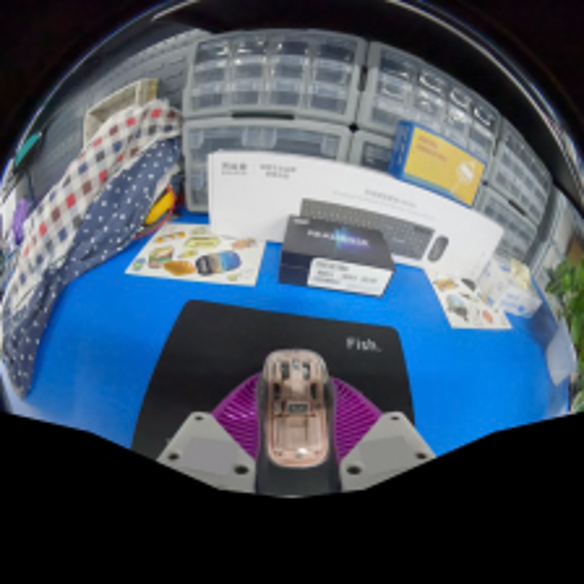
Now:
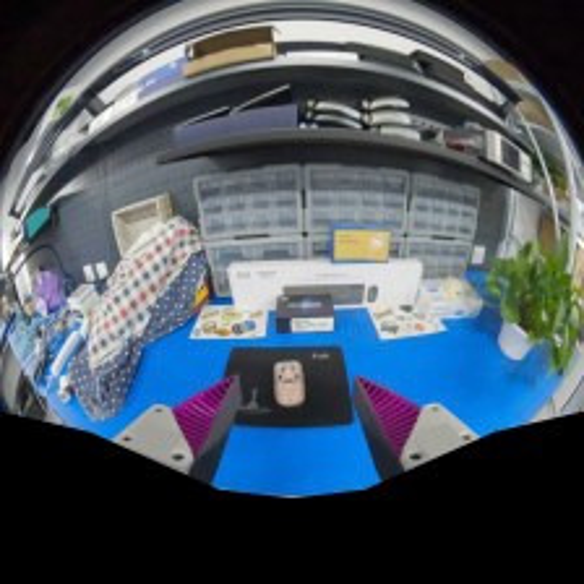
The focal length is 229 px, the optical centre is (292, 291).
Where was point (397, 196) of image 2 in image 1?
[486, 131]
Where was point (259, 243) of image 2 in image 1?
[273, 126]
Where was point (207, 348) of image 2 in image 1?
[149, 293]
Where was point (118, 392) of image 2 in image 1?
[22, 360]
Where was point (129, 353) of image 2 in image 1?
[43, 294]
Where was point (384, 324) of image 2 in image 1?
[450, 301]
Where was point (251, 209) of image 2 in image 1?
[272, 76]
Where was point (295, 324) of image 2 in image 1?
[318, 271]
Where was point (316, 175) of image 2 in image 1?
[388, 57]
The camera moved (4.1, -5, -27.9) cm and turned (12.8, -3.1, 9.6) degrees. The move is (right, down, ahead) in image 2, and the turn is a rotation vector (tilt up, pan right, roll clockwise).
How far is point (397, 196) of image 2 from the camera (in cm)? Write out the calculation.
Same point in image 1: (486, 131)
Lens distortion: too large to triangulate
Depth by eye ≈ 52.8 cm
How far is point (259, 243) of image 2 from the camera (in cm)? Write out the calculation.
Same point in image 1: (273, 126)
Lens distortion: too large to triangulate
Depth by eye ≈ 62.0 cm
